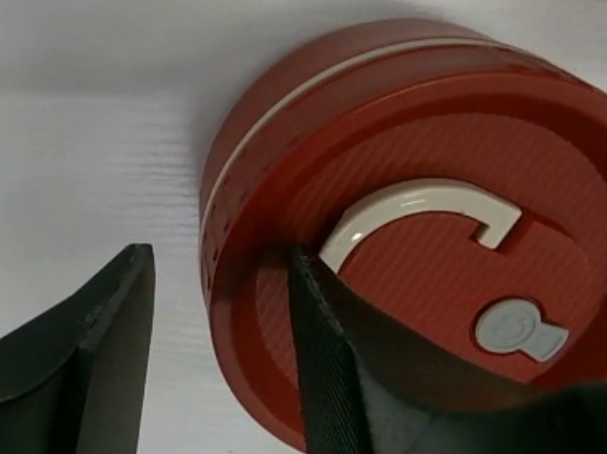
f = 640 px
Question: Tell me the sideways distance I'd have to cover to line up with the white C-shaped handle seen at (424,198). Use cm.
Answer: Right by 4.5 cm.

